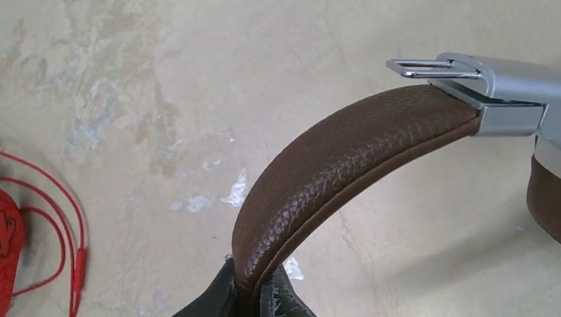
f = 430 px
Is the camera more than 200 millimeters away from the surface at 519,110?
No
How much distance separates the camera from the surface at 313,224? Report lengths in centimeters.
10.5
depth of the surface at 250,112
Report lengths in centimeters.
31.7
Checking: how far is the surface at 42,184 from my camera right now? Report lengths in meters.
0.392
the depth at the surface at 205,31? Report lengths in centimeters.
32.8
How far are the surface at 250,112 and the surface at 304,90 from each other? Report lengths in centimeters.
4.3
